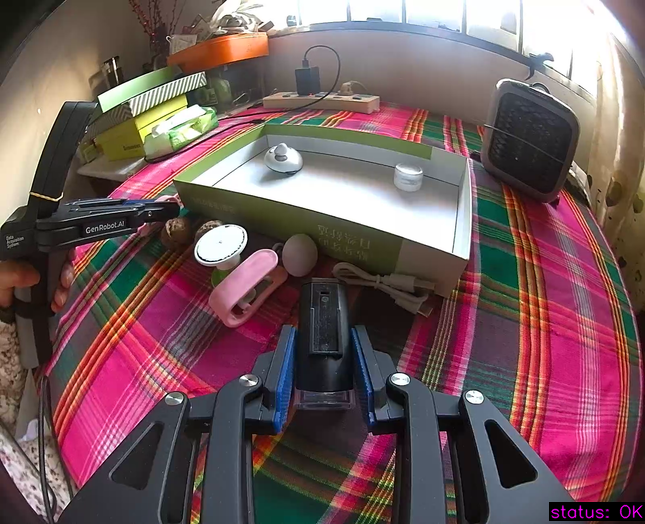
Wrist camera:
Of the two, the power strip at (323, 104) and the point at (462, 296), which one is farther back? the power strip at (323, 104)
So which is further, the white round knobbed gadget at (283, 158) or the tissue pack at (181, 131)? the tissue pack
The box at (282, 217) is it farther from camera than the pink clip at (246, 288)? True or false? true
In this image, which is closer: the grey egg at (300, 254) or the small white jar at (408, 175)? the grey egg
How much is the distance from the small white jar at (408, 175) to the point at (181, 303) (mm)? around 211 mm
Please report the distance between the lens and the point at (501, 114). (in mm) around 180 mm
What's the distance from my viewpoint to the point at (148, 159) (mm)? around 354 mm
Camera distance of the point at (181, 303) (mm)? around 150 mm
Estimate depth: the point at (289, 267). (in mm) around 146 mm
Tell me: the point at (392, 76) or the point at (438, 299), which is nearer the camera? the point at (438, 299)
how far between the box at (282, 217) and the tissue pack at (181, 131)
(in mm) around 346 mm
